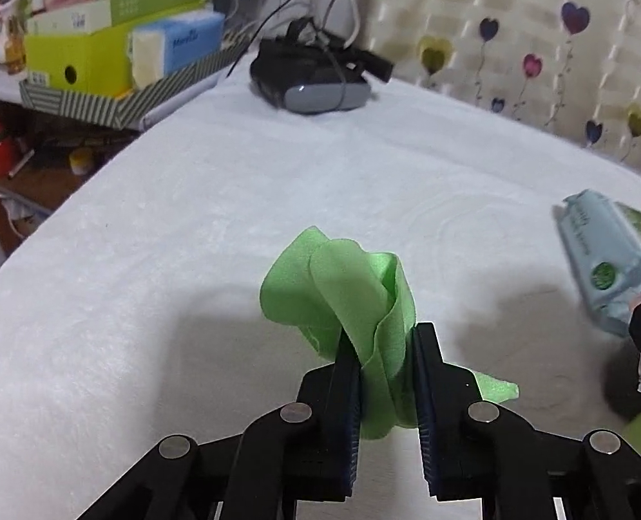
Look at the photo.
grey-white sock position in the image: not visible
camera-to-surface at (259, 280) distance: 10 in
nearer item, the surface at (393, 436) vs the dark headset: the surface at (393, 436)
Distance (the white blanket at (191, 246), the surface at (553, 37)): 29 in
